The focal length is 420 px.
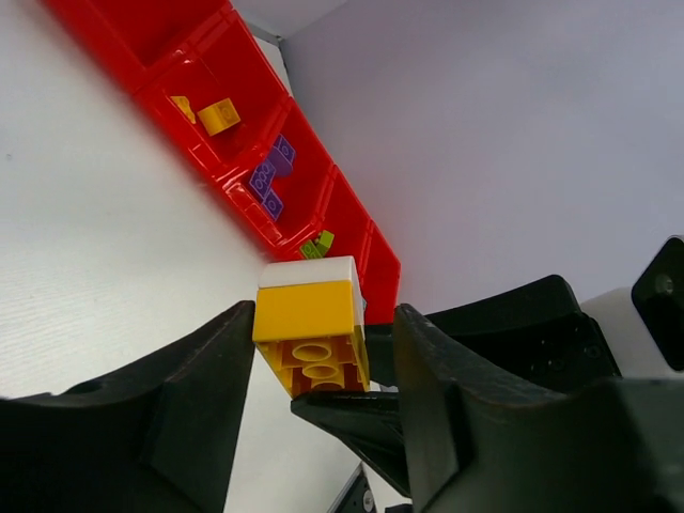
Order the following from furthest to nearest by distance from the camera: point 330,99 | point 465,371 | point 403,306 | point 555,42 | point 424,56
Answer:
point 330,99 → point 424,56 → point 555,42 → point 403,306 → point 465,371

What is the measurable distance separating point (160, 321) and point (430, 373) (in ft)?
1.201

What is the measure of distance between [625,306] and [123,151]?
0.427 meters

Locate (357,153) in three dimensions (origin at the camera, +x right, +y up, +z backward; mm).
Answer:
(36, 199, -757)

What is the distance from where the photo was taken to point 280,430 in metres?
0.511

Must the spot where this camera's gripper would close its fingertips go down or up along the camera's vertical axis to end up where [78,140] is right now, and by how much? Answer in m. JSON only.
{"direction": "up", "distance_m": 0.127}

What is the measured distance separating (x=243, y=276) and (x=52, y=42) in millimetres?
294

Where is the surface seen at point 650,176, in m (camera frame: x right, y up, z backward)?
(0.440, 0.121, -0.581)

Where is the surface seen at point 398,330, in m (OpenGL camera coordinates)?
(0.020, -0.022, -0.137)

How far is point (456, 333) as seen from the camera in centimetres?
18.3

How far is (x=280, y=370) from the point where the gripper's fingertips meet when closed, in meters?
0.026

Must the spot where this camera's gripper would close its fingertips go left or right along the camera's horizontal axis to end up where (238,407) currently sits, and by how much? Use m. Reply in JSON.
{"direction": "left", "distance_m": 0.024}

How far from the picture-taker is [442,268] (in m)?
0.730

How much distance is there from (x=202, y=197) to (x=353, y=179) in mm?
347

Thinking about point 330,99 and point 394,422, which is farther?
point 330,99

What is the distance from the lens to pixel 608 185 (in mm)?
604

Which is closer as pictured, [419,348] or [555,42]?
[419,348]

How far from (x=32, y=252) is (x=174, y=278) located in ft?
0.429

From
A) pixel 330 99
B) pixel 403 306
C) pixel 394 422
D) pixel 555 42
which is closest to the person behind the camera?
pixel 403 306

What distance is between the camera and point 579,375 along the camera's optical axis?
17.1 cm

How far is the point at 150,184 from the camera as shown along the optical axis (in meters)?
0.427

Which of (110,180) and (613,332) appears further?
(110,180)

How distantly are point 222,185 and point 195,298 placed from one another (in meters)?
0.131

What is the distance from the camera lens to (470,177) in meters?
0.682

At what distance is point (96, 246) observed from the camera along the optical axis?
14.25 inches

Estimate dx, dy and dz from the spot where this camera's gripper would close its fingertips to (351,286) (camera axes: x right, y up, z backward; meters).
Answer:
(0.010, 0.009, 0.017)

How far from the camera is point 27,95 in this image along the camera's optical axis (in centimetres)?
34.0
